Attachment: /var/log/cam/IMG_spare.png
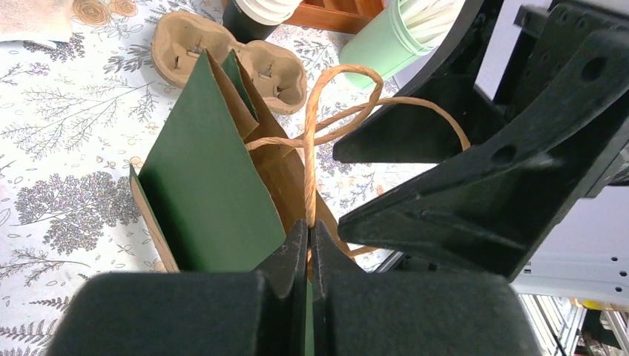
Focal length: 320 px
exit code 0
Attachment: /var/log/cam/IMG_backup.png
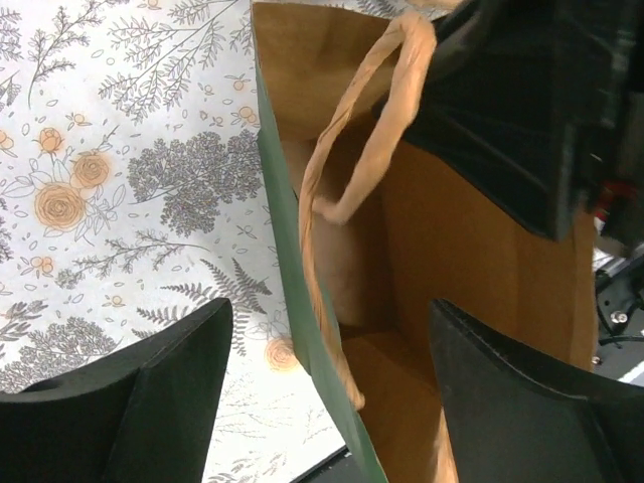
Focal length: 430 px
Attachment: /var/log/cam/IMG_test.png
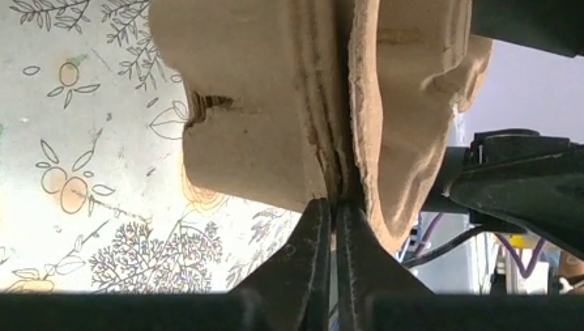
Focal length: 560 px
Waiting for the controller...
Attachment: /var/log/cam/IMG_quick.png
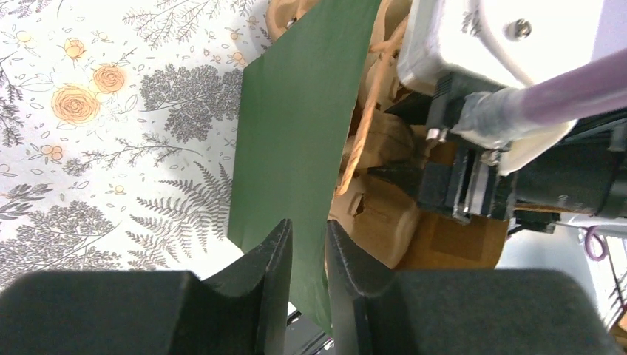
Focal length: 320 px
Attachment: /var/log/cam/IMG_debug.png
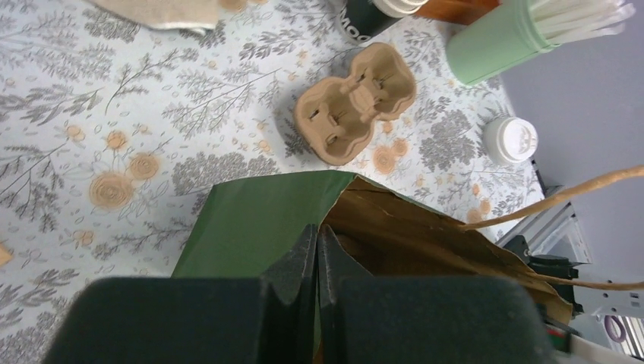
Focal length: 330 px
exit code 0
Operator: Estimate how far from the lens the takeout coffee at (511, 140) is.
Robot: 60.7 cm
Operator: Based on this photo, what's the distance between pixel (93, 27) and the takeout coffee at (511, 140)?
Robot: 66.0 cm
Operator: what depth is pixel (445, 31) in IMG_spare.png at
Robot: 51.9 cm
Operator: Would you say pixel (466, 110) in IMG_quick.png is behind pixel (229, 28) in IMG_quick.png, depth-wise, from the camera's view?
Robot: no
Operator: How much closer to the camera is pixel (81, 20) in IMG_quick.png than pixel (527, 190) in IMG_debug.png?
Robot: 36.5 cm
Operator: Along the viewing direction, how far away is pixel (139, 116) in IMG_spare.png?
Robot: 40.4 cm
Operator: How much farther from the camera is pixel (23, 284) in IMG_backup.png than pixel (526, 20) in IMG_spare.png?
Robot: 23.1 cm
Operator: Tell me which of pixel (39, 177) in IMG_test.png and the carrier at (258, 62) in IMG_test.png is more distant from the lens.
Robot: pixel (39, 177) in IMG_test.png
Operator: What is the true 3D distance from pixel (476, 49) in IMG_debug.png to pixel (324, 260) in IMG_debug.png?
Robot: 60.4 cm
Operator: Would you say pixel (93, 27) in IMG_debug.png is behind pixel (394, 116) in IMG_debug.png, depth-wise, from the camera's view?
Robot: no
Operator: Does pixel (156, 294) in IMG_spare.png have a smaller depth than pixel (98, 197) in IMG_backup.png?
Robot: yes
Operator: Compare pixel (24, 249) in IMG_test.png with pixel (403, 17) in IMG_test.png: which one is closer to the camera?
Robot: pixel (403, 17) in IMG_test.png
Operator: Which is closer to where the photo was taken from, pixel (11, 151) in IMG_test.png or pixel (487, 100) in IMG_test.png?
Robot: pixel (11, 151) in IMG_test.png
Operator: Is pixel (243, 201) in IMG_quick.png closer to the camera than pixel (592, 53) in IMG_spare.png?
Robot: no
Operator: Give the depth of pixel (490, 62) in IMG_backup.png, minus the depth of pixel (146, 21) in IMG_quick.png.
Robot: -24.1 cm
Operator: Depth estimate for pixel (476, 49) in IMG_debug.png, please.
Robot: 57.0 cm
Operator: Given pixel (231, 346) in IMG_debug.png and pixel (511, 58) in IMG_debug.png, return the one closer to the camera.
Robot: pixel (231, 346) in IMG_debug.png
